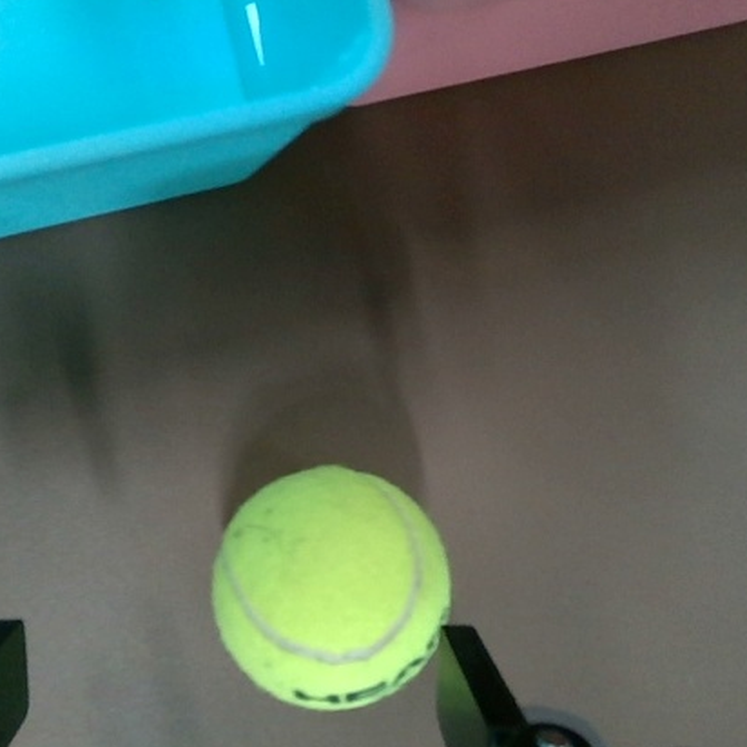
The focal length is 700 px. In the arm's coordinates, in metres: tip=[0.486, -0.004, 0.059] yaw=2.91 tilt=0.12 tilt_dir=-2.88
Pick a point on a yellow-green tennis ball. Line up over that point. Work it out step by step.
Yellow-green tennis ball: pixel (330, 573)
Spot straight below the gripper: (237, 625)
Gap right in the image ≈ 0.022 m
Gap up in the image ≈ 0.014 m
Image right, in the arm's axes = (cos(yaw), sin(yaw)) = (cos(2.91), sin(2.91)) = (-0.973, 0.230)
Image up, in the arm's axes = (-sin(yaw), cos(yaw)) = (-0.230, -0.973)
Move = gap right * image right + gap up * image up = 0.022 * (-0.973, 0.230) + 0.014 * (-0.230, -0.973) = (-0.025, -0.009) m
New position = tip + move = (0.486, -0.004) + (-0.025, -0.009) = (0.461, -0.013) m
Distance to move = sqrt((-0.025)^2 + (-0.009)^2) = 0.027 m
Lined up to begin with (within 0.02 m)? 0.027 >= 0.02, so no
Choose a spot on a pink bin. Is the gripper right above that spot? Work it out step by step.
Pink bin: pixel (481, 11)
Spot straight below the gripper: (237, 625)
Gap right in the image ≈ 0.050 m
Gap up in the image ≈ 0.137 m
Image right, in the arm's axes = (cos(yaw), sin(yaw)) = (cos(2.91), sin(2.91)) = (-0.973, 0.230)
Image up, in the arm's axes = (-sin(yaw), cos(yaw)) = (-0.230, -0.973)
Move = gap right * image right + gap up * image up = 0.050 * (-0.973, 0.230) + 0.137 * (-0.230, -0.973) = (-0.080, -0.122) m
New position = tip + move = (0.486, -0.004) + (-0.080, -0.122) = (0.406, -0.126) m
Distance to move = sqrt((-0.080)^2 + (-0.122)^2) = 0.146 m
Lined up (within 0.02 m)? 0.146 >= 0.02, so no
